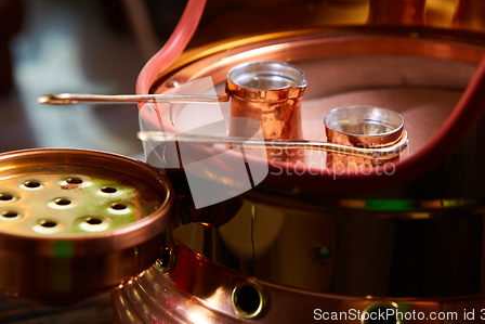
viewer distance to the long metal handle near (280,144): 70 centimetres
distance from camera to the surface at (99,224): 67 centimetres
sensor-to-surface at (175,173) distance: 72 centimetres
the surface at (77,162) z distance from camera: 75 centimetres
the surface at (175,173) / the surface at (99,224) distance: 8 centimetres
